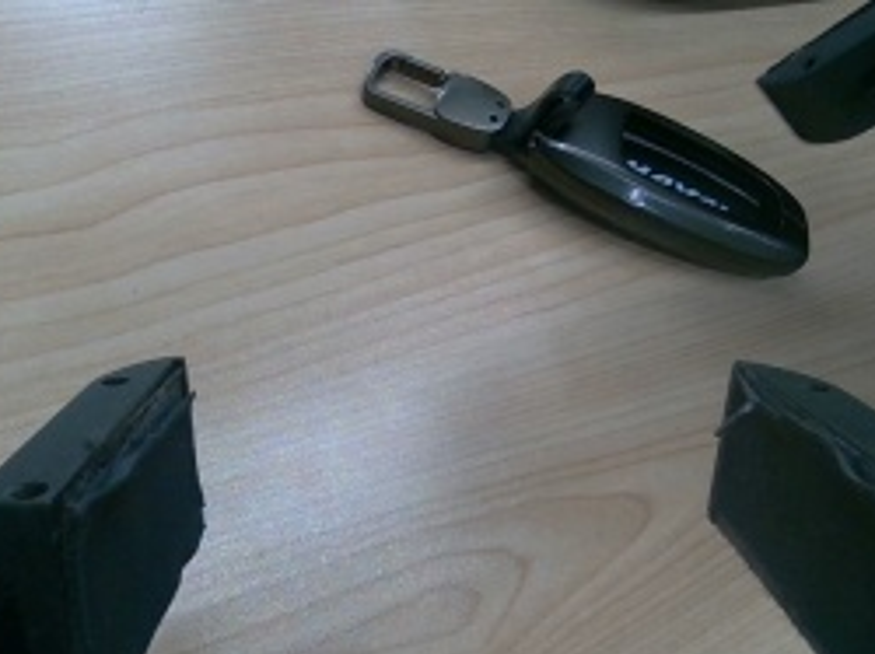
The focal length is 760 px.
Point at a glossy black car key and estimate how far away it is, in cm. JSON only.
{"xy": [638, 169], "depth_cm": 20.6}
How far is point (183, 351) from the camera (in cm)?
16.5
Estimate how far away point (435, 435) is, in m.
0.171
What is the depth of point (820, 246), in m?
0.241
